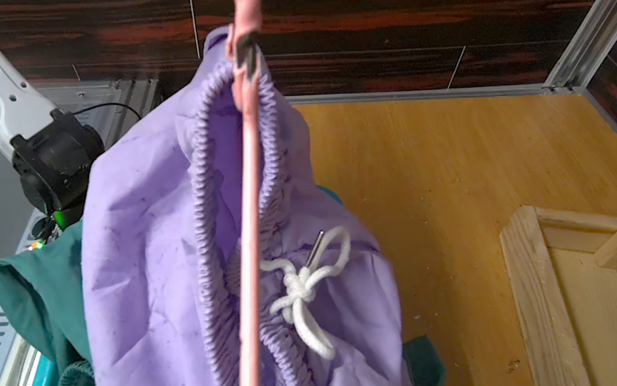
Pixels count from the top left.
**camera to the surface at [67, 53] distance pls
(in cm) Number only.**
63.3

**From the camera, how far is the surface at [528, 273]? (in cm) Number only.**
45.8

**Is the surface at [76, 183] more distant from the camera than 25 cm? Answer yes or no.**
Yes

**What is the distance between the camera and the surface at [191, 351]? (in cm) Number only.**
19.0

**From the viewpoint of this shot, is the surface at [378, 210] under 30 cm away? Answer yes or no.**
No

